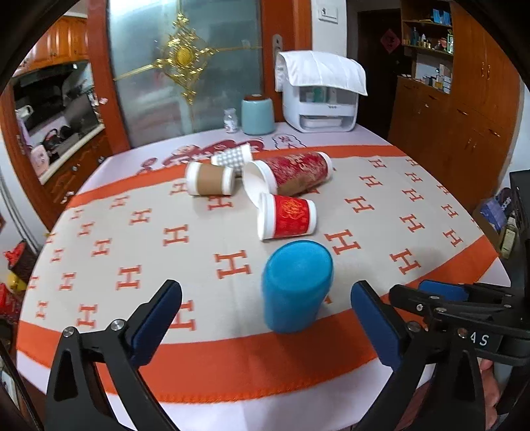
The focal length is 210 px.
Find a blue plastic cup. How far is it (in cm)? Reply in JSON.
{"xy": [296, 284], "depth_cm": 15.5}
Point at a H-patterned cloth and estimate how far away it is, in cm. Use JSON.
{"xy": [139, 251], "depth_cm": 30.7}
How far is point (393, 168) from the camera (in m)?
0.484
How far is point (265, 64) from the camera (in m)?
0.606
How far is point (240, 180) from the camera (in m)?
0.442
